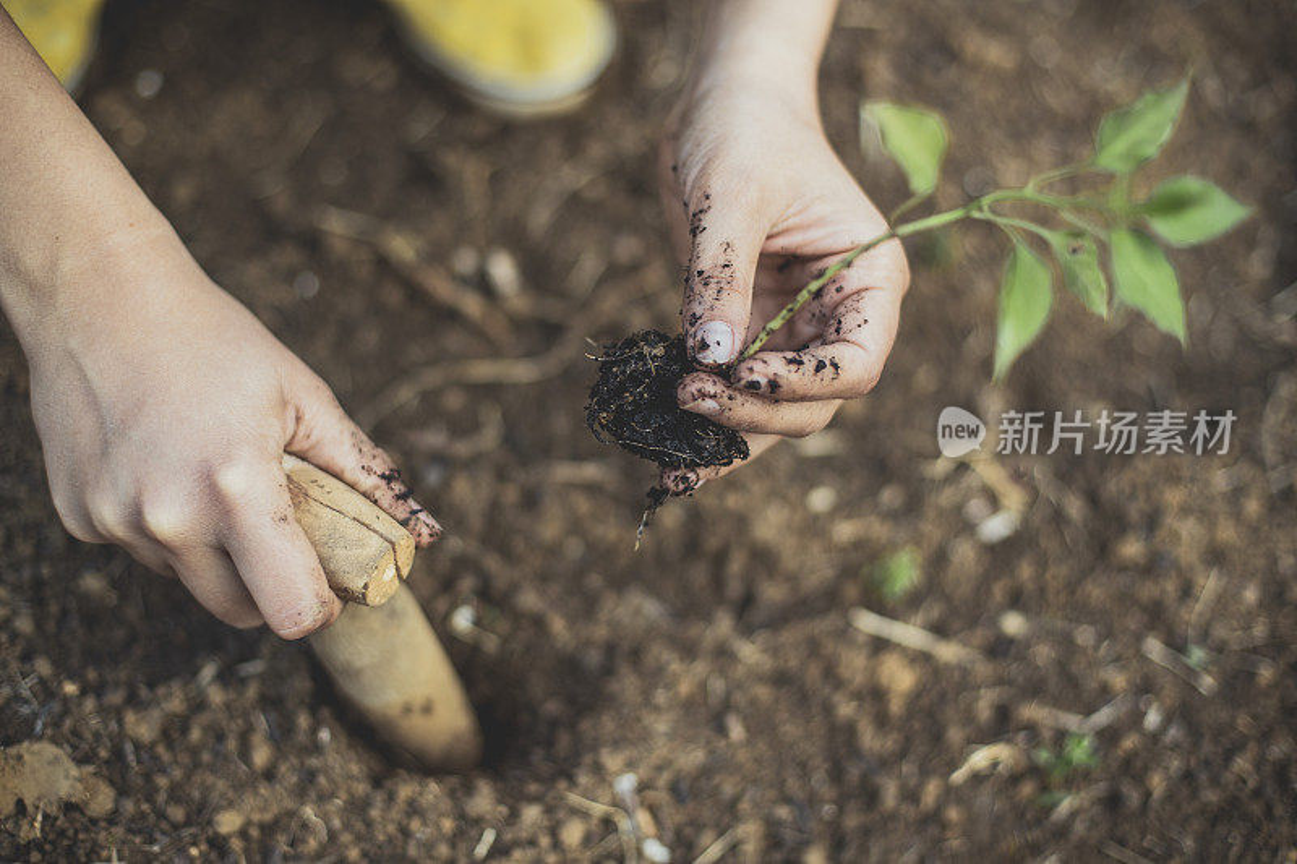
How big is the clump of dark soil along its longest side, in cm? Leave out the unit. 5.1
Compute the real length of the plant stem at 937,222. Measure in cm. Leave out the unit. 11.7
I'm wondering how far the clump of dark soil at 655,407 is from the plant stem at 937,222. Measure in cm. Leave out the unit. 10.0
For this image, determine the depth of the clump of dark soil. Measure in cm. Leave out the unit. 37.8
